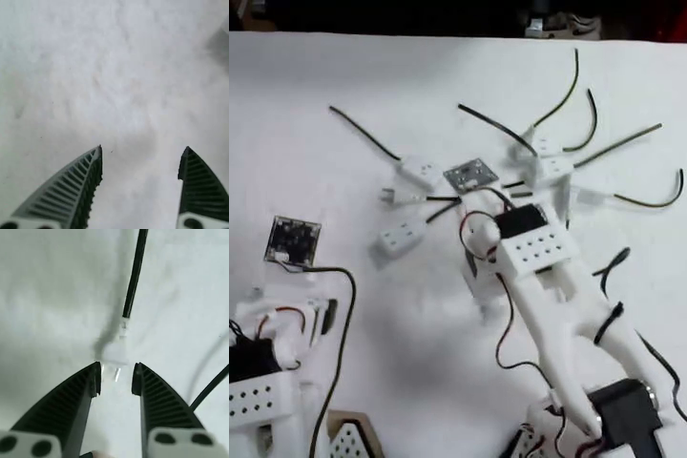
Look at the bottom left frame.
camera depth of the white plug @ <116, 354> ... 16.3 centimeters
the surface at <192, 283> compared to the surface at <78, 378>, nearer ... The surface at <78, 378>
the surface at <224, 343> / the white plug @ <116, 354> distance ... 7.9 centimeters
nearest to cam (the surface at <1, 239>|the surface at <224, 343>) ... The surface at <1, 239>
the surface at <3, 256> camera range ... 13.7 centimeters
the surface at <115, 343> ↔ the surface at <3, 256> distance ... 9.2 centimeters
distance camera to the surface at <115, 343> ... 15.9 centimeters
